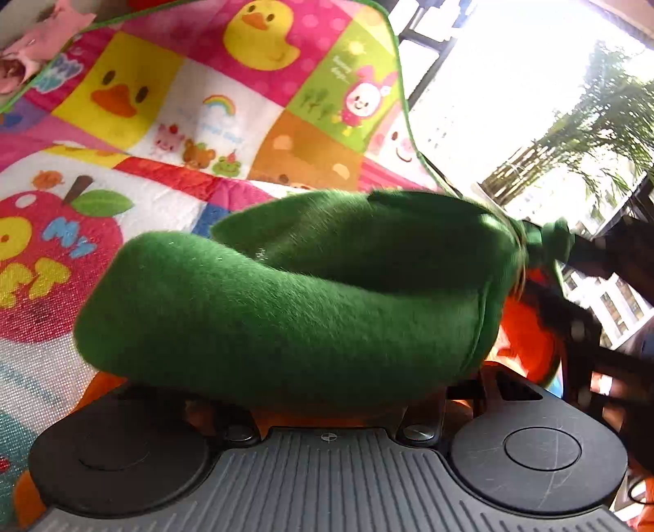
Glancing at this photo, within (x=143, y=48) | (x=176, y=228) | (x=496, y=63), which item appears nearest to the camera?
(x=176, y=228)

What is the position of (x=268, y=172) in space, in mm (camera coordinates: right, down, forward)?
(-99, -162, 484)

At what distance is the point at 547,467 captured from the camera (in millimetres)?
41

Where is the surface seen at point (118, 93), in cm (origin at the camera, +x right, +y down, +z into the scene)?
(-35.6, -30.1, 36.1)

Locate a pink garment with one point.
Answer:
(37, 45)

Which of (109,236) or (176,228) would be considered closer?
(109,236)

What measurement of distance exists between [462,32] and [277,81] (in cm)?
275.7

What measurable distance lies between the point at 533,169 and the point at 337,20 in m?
1.638

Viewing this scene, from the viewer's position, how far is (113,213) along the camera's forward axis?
174 mm

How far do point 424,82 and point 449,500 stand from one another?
3147 millimetres

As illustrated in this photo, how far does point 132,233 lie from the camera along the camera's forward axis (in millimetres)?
174

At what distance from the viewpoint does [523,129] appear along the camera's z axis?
1787 millimetres

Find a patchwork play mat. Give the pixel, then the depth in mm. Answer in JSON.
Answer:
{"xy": [172, 123], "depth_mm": 400}

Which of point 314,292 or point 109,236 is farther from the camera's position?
point 109,236

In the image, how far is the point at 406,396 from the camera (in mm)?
67

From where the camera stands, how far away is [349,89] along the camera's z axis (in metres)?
0.465

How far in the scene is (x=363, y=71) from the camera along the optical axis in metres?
0.449

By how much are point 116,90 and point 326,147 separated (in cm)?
40.5

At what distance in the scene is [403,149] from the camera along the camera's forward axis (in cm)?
61.0
